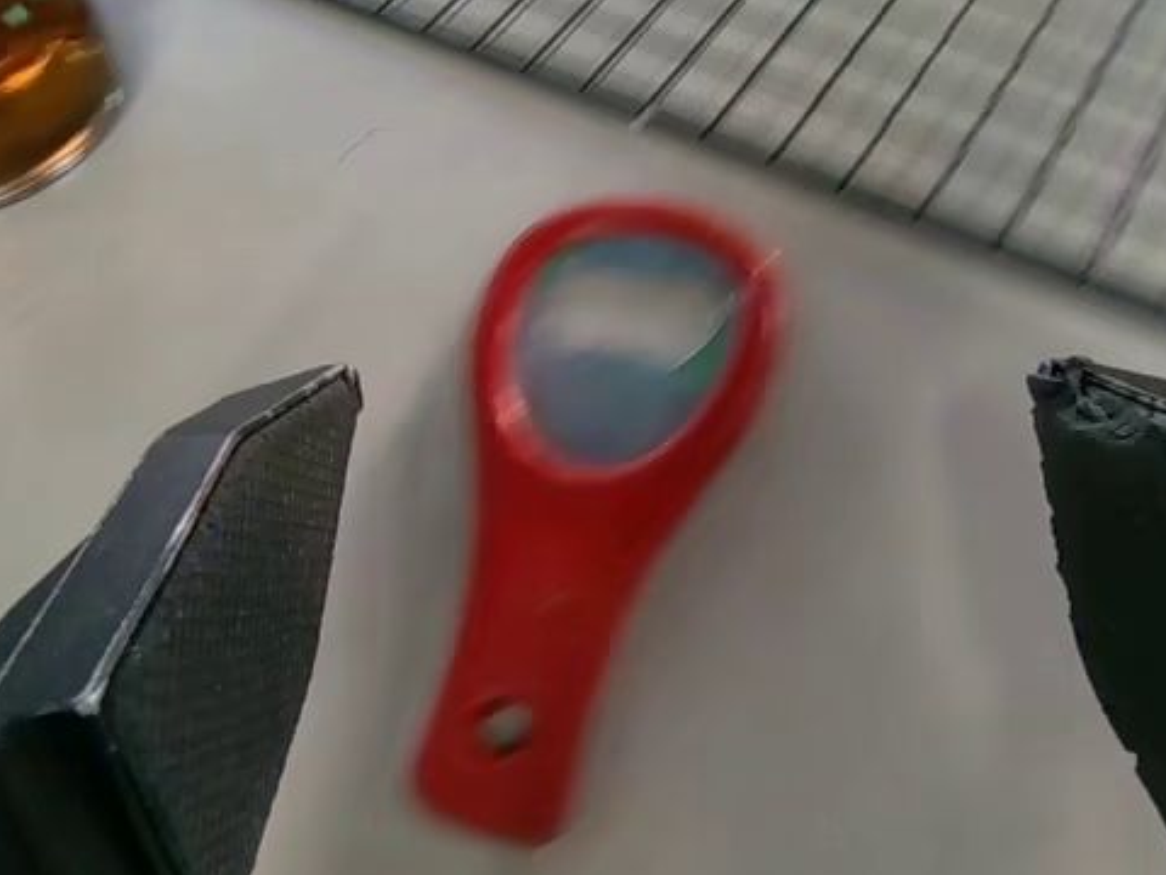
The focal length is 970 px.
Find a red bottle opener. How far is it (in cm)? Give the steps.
Location: (591, 475)
Endpoints: (418, 789), (685, 211)
Size in the image = sqrt((685 - 418)**2 + (789 - 211)**2) = 637 px
Real size ~ 8.7 cm
Distance from the camera = focal length * real size / size in the image = 970 * 8.7 / 637 = 13.2 cm
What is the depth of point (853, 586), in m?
0.12
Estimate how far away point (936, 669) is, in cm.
10.9
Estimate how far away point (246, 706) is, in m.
0.07
